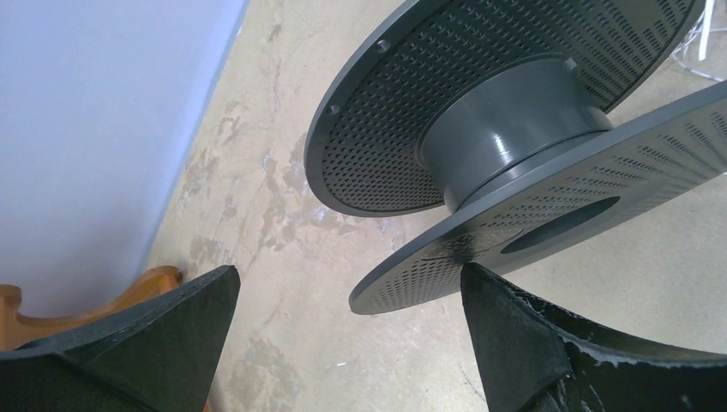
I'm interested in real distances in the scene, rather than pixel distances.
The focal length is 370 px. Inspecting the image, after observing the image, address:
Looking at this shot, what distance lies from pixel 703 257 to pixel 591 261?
2.25 inches

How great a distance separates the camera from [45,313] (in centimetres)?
45.7

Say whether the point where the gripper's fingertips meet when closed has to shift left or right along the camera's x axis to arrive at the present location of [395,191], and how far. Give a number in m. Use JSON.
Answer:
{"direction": "right", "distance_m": 0.021}

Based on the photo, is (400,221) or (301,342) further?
(301,342)

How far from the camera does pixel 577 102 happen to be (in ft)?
0.423

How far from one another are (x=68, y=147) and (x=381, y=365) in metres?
0.417

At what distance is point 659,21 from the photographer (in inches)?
5.40

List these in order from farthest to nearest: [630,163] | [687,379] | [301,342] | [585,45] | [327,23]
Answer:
[327,23] → [301,342] → [585,45] → [630,163] → [687,379]

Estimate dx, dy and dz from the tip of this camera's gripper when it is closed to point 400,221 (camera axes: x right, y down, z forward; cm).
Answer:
(3.5, -1.5, 16.6)

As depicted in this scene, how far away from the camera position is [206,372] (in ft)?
0.384

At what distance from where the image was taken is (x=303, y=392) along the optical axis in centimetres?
33.4

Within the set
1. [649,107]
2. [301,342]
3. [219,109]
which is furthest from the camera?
[219,109]

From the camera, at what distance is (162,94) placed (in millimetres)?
470

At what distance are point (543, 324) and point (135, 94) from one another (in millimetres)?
514

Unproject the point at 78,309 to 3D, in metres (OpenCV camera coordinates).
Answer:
(-0.385, 0.132, 0.483)

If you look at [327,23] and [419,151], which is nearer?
[419,151]

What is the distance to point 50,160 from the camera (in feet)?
1.325

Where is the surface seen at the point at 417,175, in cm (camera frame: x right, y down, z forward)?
(2.4, -1.6, 17.9)

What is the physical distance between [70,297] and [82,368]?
53.2 cm

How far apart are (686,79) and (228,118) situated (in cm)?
43.9

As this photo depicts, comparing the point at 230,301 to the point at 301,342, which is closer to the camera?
the point at 230,301

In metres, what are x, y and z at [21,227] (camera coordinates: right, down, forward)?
(-0.386, 0.019, 0.406)

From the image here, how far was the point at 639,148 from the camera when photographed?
88 mm

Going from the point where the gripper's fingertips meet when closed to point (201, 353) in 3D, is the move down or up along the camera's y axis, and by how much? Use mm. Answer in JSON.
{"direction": "down", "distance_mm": 20}

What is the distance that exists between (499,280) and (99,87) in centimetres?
48.5

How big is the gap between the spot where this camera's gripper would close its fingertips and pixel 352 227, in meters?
0.190

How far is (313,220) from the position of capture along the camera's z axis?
0.362 m
